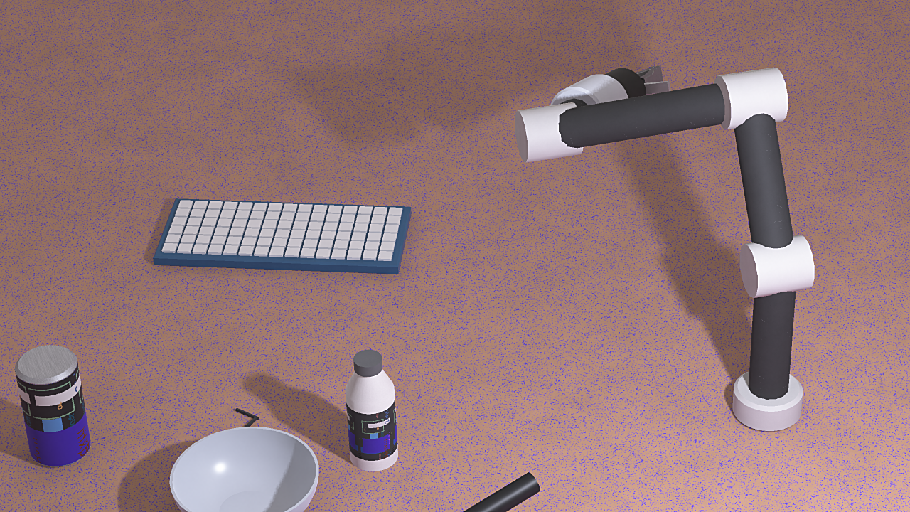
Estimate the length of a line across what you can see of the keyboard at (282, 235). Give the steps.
Physical size ~ 30.0 cm
Edges: (163, 231), (405, 240)
Apparent size = sqrt((405 - 163)**2 + (240 - 231)**2) = 242 px
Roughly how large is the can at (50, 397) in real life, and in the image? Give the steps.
Physical size ~ 13.3 cm
Edges: (42, 345), (62, 465)
Apparent size = sqrt((62 - 42)**2 + (465 - 345)**2) = 122 px
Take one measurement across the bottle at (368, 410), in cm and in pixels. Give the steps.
Physical size ~ 5.1 cm
Edges: (347, 412), (395, 409)
Apparent size = sqrt((395 - 347)**2 + (412 - 409)**2) = 48 px
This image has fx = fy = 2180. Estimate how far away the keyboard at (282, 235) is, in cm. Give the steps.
Distance from the camera = focal length * physical size / apparent size = 2180 * 30.0 / 242 = 270.2 cm
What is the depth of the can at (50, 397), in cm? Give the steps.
Distance from the camera = focal length * physical size / apparent size = 2180 * 13.3 / 122 = 237.7 cm
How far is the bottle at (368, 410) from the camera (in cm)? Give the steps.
Distance from the camera = focal length * physical size / apparent size = 2180 * 5.1 / 48 = 231.6 cm
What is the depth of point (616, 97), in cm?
243.9
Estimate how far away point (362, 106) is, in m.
2.951
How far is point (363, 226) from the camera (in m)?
2.685
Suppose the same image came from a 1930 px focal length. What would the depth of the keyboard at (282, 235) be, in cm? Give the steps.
Distance from the camera = focal length * physical size / apparent size = 1930 * 30.0 / 242 = 239.3 cm
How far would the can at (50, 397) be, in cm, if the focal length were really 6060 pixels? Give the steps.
Distance from the camera = focal length * physical size / apparent size = 6060 * 13.3 / 122 = 660.6 cm
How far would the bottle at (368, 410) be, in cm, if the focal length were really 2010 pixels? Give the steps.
Distance from the camera = focal length * physical size / apparent size = 2010 * 5.1 / 48 = 213.6 cm
